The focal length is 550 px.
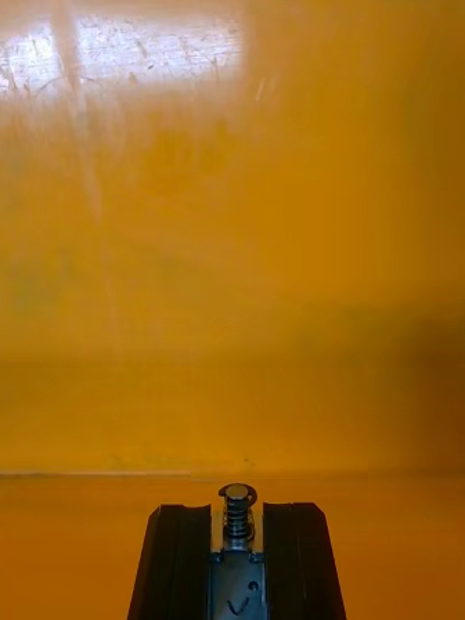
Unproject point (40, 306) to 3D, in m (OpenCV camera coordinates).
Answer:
(-0.069, -0.001, 0.196)

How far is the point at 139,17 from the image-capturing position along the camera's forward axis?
0.153 metres

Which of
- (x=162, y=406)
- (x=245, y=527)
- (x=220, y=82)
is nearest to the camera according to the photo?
(x=245, y=527)

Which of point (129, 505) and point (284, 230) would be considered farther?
point (129, 505)

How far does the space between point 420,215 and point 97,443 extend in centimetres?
14.7

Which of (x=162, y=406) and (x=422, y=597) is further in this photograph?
(x=162, y=406)

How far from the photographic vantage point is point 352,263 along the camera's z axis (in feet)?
0.581

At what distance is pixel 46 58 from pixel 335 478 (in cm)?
17.7

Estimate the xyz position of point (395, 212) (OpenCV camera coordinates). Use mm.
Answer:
(51, -31, 169)

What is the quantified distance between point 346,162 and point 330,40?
0.036m

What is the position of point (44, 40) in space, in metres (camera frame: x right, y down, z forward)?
(-0.057, -0.081, 0.158)

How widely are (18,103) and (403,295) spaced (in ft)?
0.454

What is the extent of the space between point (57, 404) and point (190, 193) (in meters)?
0.100

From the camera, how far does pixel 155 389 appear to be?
0.205m

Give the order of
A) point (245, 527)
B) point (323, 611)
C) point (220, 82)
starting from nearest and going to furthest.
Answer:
point (323, 611), point (245, 527), point (220, 82)

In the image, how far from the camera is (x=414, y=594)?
16.7 centimetres

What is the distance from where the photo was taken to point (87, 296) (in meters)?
0.193

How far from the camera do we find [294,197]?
17.0 centimetres

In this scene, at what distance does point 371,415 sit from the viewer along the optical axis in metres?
0.200

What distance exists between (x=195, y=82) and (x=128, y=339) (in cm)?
9.2

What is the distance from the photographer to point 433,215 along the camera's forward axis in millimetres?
167

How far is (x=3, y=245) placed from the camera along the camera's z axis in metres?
0.188

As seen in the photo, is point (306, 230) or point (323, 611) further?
point (306, 230)
